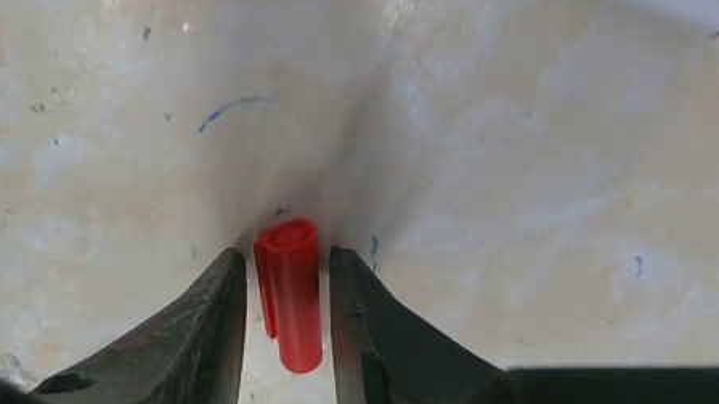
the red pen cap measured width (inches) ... 0.5
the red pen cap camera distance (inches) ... 5.4
